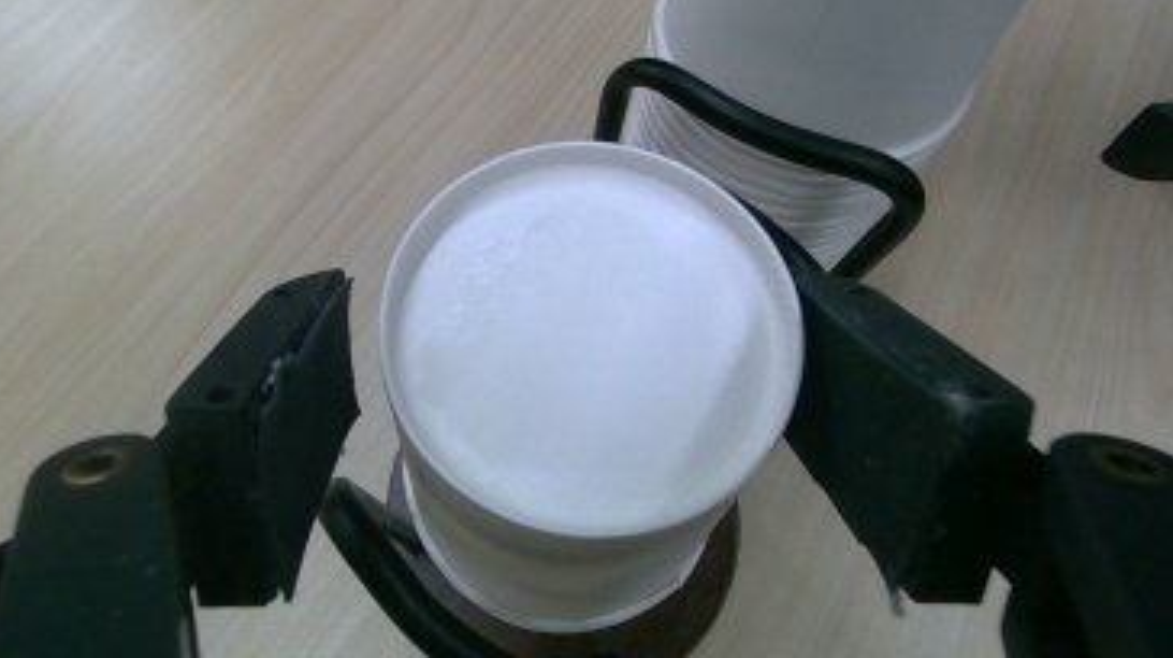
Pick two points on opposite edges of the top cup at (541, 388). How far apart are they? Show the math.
True span ≈ 4.5 cm
Endpoints: (388, 388), (794, 388)
Span in the image = 794 − 388 = 406 px
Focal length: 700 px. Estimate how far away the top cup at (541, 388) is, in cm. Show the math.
Distance = focal length × true span / span in the image = 700 × 4.5 / 406 = 7.8 cm
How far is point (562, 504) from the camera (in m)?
0.07
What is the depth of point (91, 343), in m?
0.26
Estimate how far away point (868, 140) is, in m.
0.14
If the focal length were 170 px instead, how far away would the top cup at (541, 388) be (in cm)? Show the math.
Distance = focal length × true span / span in the image = 170 × 4.5 / 406 = 1.9 cm
